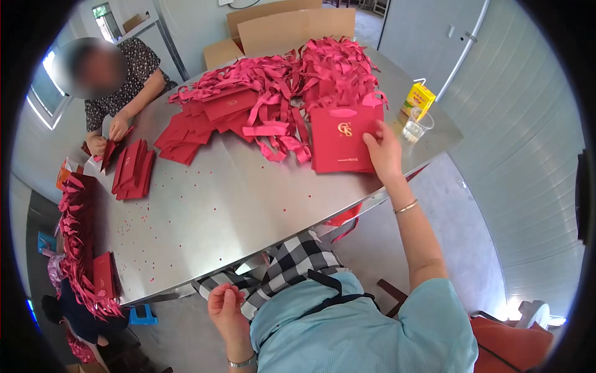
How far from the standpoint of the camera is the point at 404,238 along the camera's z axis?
1.074 feet

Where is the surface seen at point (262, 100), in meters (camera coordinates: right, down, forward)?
(-0.096, -0.234, 0.418)

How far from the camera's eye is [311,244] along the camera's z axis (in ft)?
1.697

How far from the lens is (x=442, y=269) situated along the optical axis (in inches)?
9.91

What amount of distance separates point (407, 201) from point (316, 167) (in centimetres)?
20.0

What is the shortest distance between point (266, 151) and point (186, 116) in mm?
275

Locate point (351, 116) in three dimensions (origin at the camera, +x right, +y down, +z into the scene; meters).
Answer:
(0.109, -0.173, 0.379)

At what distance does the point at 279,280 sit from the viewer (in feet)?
1.537

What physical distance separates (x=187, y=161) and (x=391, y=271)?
119.3 cm

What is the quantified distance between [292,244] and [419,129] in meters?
0.481

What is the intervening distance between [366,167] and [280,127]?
0.207m

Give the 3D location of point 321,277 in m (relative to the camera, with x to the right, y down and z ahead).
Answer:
(0.050, 0.194, 0.423)

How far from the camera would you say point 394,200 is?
1.097 feet

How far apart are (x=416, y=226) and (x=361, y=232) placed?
857mm

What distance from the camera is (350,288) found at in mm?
412

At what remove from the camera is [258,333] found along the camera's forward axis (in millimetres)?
329

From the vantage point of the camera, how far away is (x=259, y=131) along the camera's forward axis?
0.398 m

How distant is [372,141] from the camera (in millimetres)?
369
